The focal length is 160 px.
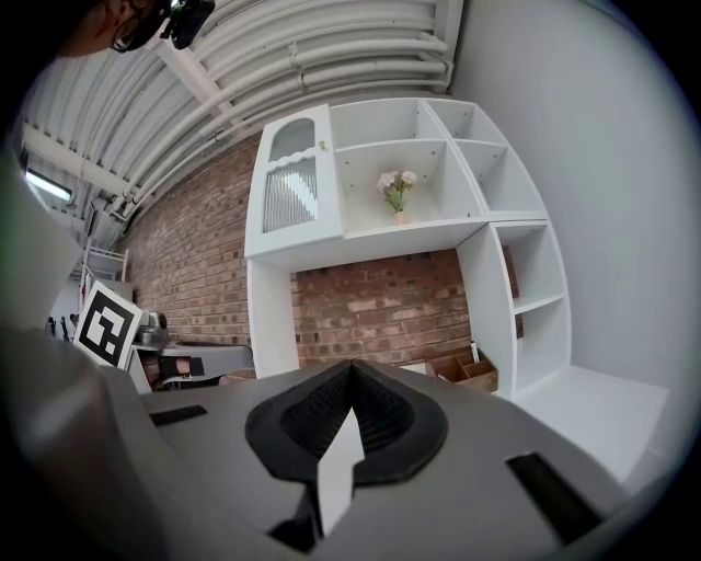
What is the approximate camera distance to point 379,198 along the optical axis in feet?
2.198

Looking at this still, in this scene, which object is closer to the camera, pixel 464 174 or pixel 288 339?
pixel 464 174

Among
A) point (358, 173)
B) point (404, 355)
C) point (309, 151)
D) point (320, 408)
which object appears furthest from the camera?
point (404, 355)

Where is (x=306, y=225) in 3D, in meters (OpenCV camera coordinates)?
(-0.121, -0.141, 0.415)

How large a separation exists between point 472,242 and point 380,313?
1.428 feet

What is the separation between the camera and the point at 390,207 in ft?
2.152

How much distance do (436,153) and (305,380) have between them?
733 millimetres

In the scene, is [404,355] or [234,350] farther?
[404,355]

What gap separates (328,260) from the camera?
0.586 meters

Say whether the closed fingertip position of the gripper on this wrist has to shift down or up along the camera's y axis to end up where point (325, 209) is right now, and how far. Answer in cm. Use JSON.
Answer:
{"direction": "up", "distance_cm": 23.4}

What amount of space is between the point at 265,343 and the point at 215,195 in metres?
1.210

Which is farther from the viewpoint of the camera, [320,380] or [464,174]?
[464,174]

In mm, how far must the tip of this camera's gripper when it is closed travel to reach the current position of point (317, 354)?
663

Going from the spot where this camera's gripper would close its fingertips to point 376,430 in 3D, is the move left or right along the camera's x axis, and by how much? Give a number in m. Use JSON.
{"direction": "right", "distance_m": 0.021}

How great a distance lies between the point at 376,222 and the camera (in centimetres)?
65.7

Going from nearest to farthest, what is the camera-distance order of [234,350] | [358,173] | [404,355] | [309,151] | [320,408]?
[320,408] < [234,350] < [309,151] < [358,173] < [404,355]

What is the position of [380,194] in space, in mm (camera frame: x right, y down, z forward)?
(125, -369, 672)

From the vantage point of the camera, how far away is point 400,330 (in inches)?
25.66

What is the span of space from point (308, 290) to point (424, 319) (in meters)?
0.517

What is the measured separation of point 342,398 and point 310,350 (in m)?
0.672

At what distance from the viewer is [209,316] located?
2.630ft

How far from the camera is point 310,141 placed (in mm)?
474

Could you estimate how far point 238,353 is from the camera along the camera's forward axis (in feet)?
0.496

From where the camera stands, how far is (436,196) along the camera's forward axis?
2.025ft

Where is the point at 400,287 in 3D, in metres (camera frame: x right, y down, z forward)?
(0.202, 0.037, 0.675)

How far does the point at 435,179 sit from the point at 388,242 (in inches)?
15.67

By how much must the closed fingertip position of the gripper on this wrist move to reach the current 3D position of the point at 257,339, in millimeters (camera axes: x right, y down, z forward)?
(-261, 119, 313)
